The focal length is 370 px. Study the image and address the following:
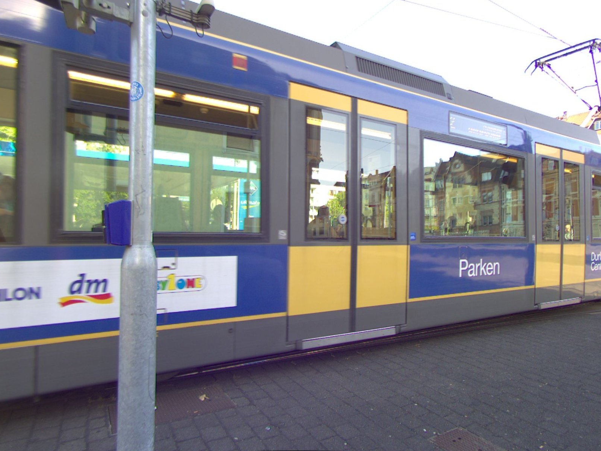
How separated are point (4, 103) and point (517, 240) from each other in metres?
6.72

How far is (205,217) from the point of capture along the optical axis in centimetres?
301

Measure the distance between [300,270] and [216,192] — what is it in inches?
41.8

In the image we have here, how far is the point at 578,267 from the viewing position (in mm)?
6287

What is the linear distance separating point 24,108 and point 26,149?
586 millimetres

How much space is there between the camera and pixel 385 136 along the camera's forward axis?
405cm

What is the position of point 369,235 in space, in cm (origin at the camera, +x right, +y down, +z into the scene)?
(74, 10, 397)

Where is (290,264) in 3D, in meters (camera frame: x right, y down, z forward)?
(-0.09, 0.35, 3.44)

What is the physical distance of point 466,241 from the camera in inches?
187

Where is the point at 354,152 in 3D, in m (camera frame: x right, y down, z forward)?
(0.64, -0.83, 4.39)

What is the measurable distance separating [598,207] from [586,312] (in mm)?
1845

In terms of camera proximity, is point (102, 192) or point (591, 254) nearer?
point (102, 192)

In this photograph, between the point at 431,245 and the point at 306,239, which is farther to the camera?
the point at 431,245

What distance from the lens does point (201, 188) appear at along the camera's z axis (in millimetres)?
3021

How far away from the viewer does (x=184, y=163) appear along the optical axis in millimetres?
2947

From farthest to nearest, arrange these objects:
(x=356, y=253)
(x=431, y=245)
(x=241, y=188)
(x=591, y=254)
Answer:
(x=591, y=254), (x=431, y=245), (x=356, y=253), (x=241, y=188)

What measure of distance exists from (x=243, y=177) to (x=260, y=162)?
0.68ft

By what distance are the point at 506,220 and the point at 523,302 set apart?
1195mm

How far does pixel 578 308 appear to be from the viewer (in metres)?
6.75

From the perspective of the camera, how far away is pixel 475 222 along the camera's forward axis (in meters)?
5.17

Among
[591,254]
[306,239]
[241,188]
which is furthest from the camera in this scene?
[591,254]

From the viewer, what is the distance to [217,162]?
3042 mm
